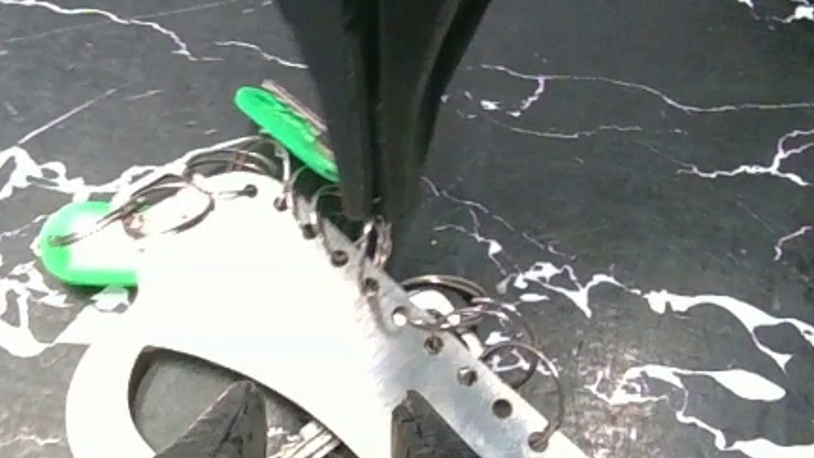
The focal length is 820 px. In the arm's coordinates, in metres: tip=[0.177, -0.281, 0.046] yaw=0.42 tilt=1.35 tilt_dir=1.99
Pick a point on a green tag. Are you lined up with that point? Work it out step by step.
Green tag: pixel (85, 249)
Where the gripper would land if lowered vertically: (333, 453)
Error right in the image ≈ -0.060 m
Error up in the image ≈ 0.051 m
Image right, in the arm's axes = (cos(yaw), sin(yaw)) = (cos(0.42), sin(0.42)) = (0.913, 0.408)
Image up, in the arm's axes = (-sin(yaw), cos(yaw)) = (-0.408, 0.913)
Move = error right × image right + error up × image up = -0.060 × (0.913, 0.408) + 0.051 × (-0.408, 0.913) = (-0.076, 0.022) m
Target = tip + move = (0.177, -0.281) + (-0.076, 0.022) = (0.101, -0.259) m
Distance to move = √((-0.076)² + 0.022²) = 0.079 m
Lined up (within 0.02 m)? 0.079 ≥ 0.02, so no
